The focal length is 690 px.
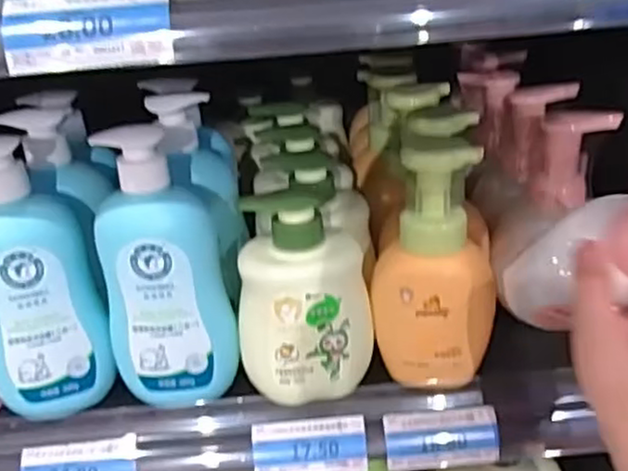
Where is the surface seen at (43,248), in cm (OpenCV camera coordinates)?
(-17.8, 0.8, 45.3)

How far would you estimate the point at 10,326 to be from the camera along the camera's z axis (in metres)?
0.46

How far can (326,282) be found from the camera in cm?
45.7

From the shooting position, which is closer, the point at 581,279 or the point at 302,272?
the point at 581,279

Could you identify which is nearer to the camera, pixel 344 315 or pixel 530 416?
pixel 344 315

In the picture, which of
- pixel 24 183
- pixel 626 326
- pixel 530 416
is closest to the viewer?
pixel 626 326

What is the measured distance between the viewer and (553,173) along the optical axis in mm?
524

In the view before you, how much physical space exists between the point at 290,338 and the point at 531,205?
0.22m

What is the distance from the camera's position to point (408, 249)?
0.48 m

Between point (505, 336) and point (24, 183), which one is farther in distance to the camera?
point (505, 336)

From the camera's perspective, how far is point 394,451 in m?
0.49

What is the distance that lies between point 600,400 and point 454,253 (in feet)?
0.48

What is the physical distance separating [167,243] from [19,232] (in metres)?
0.10

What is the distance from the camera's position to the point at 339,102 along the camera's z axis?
762 millimetres

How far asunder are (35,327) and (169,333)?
0.297 ft

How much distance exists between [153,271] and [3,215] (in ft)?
0.33

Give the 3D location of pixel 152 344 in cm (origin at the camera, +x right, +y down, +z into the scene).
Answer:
(-11.2, 7.6, 47.9)

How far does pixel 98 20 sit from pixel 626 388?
12.28 inches

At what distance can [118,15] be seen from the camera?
33.4cm

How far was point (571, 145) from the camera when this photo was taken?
0.51 m

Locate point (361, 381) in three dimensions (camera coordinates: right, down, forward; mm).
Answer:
(35, 109, 513)

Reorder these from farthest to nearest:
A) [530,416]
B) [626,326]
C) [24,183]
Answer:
[530,416] > [24,183] > [626,326]

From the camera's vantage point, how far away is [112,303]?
1.586 feet
